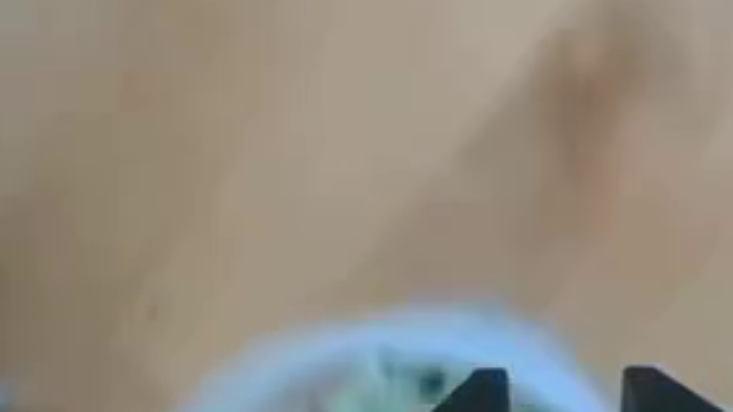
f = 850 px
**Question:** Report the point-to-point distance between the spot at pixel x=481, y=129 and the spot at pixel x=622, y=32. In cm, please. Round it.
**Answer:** approx. 4 centimetres

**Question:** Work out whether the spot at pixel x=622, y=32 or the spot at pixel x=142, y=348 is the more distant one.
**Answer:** the spot at pixel x=142, y=348

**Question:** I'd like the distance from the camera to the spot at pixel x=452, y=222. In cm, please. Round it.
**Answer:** approx. 23 centimetres

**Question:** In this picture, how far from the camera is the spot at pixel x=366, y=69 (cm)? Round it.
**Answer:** approx. 23 centimetres

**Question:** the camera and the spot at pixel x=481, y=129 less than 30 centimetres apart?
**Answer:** yes

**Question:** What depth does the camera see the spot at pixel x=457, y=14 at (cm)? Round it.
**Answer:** approx. 22 centimetres

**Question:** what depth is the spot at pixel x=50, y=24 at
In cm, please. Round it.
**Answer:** approx. 25 centimetres

